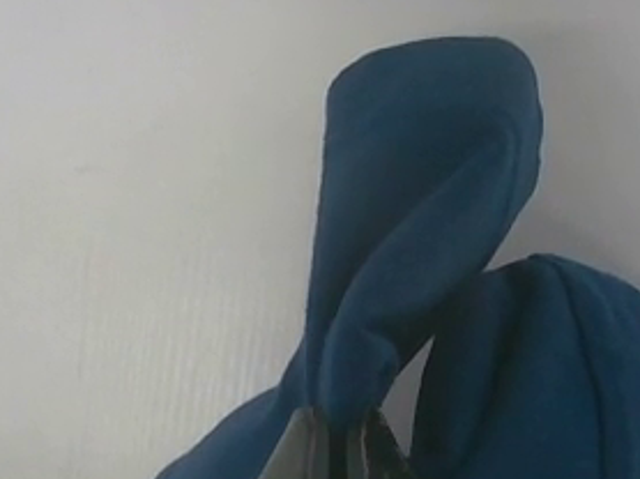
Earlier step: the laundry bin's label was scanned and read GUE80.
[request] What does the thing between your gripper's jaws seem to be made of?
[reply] Soft fabric
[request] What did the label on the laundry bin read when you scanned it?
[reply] GUE80
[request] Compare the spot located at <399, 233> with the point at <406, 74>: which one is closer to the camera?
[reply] Pretty sure it's the spot located at <399, 233>.
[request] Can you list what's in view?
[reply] I can see a crumpled blue cloth, the tips of my gripper and a pale, plain surface.
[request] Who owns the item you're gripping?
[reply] Can't tell from the photo.
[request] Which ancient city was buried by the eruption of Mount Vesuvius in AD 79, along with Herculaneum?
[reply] Pompeii was buried by that eruption.
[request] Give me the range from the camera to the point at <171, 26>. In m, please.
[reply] It's about 0.33 meters away.
